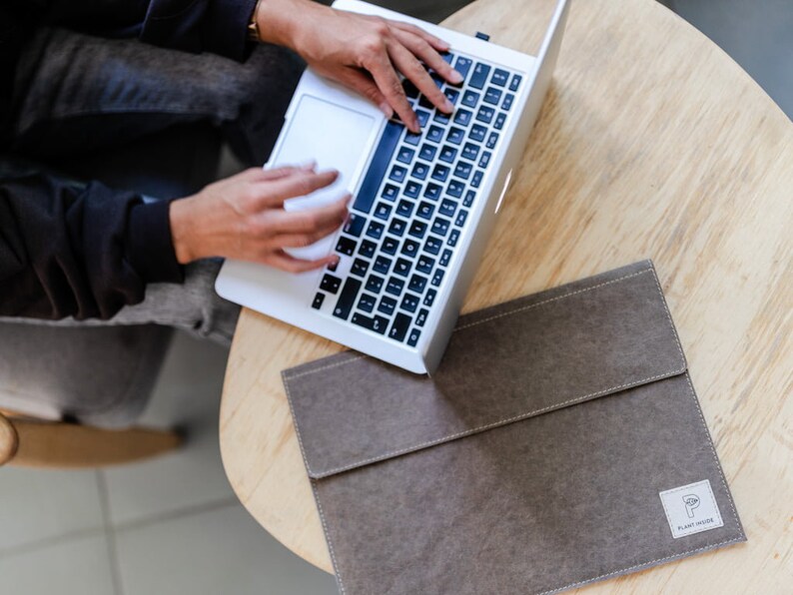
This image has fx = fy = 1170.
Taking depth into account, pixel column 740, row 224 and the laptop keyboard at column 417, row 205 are 298 mm apart.
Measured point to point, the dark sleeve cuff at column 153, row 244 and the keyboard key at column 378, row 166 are 223 mm apart.
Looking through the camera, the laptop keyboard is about 1046 mm away.
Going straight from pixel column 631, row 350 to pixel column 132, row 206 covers 484 mm.
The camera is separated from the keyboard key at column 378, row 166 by 1064 mm.
